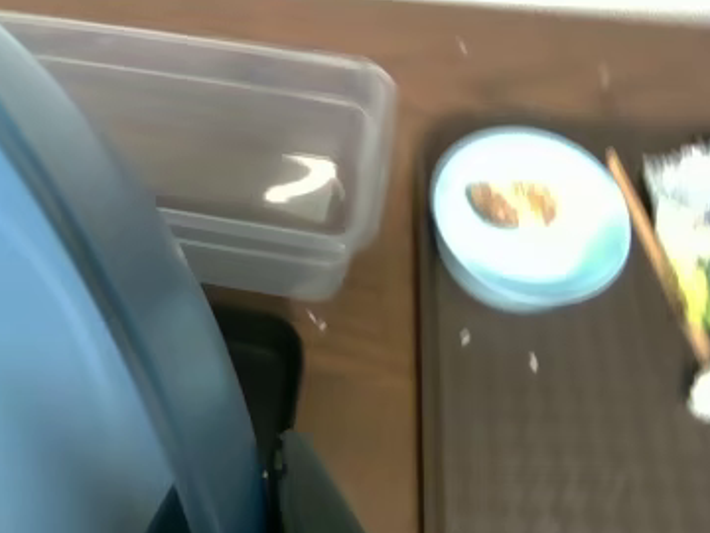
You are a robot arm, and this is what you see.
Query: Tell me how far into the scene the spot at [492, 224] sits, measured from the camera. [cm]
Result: 44.3 cm
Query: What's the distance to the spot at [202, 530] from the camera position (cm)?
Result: 6.2 cm
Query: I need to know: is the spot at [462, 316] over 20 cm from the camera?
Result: Yes
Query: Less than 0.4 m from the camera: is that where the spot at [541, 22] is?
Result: No
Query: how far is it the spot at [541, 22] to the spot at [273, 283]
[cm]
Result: 34.5 cm
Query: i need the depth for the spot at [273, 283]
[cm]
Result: 40.4 cm
